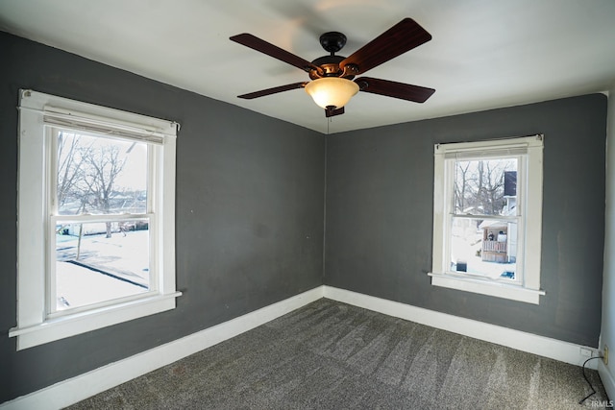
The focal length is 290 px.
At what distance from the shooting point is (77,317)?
2051 millimetres

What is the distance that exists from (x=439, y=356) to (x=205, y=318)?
7.38ft

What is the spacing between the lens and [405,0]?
55.7 inches

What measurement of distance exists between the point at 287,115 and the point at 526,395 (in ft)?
11.0

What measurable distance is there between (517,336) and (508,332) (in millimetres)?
73

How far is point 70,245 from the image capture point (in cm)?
208

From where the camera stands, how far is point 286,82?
242 cm

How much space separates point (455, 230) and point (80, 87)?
3682 mm

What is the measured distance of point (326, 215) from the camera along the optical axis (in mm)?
4344

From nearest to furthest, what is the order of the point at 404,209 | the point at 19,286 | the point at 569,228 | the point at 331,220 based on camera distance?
the point at 19,286
the point at 569,228
the point at 404,209
the point at 331,220

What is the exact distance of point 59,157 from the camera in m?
2.01

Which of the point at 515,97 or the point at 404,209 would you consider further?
the point at 404,209

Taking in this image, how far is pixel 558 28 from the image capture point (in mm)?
1614

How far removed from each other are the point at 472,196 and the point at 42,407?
401 centimetres

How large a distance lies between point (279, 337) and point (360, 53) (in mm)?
2758

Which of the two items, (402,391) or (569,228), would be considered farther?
(569,228)

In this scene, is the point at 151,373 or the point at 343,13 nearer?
the point at 343,13

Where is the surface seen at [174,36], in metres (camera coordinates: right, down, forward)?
(-0.81, -1.03, 1.78)

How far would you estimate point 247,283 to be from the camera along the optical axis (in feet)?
10.6

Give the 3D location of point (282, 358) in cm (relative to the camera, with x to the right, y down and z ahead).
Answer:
(-23, 141, 268)

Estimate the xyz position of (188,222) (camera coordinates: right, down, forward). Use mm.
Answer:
(-1093, 159, 2699)

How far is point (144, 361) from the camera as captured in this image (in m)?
2.39

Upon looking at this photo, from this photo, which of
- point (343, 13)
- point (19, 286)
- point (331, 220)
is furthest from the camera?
point (331, 220)
